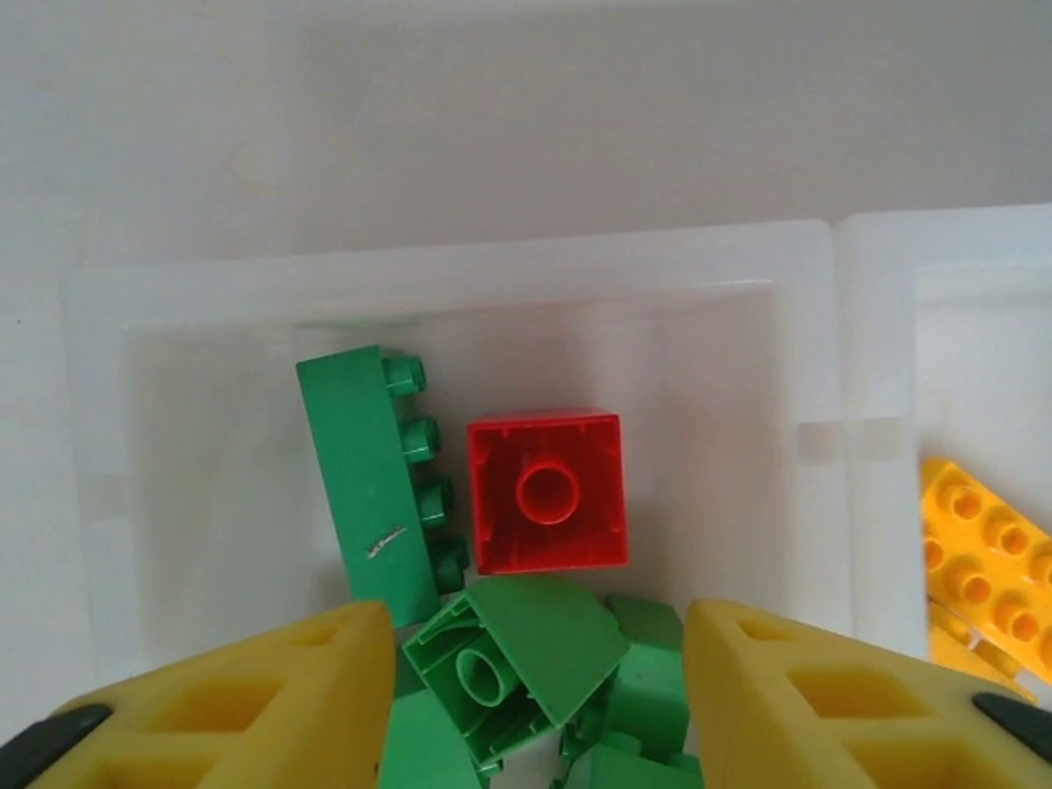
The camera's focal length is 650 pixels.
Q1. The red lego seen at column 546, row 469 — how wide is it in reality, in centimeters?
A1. The true width of the red lego seen at column 546, row 469 is 3.2 centimeters.

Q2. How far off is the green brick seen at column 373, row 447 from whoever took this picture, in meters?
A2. Seen from the camera, the green brick seen at column 373, row 447 lies at a depth of 0.144 meters.

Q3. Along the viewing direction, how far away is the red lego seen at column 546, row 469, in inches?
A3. In camera coordinates, the red lego seen at column 546, row 469 has a depth of 5.5 inches.

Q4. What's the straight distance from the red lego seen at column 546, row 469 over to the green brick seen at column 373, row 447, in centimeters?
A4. The vector from the red lego seen at column 546, row 469 to the green brick seen at column 373, row 447 has a length of 3.9 centimeters.

